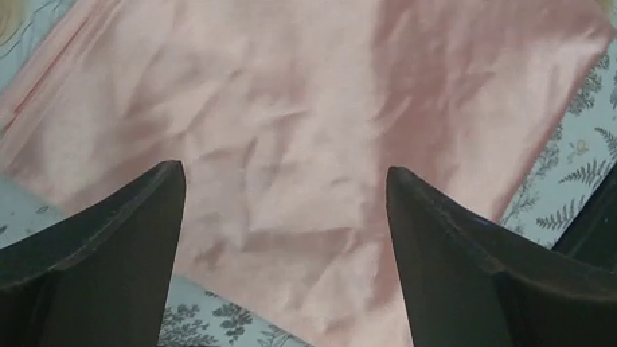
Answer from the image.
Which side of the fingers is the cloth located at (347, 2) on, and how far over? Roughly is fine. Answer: Measured sideways from the fingers, the position of the cloth is 28 millimeters right.
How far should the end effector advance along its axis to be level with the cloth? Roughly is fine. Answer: Along the tool axis, the cloth sits beyond the tool tip by 114 millimeters.
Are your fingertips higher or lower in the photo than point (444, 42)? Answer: The fingertips are lower in the photo.
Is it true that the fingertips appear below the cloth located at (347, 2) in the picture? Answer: Yes.
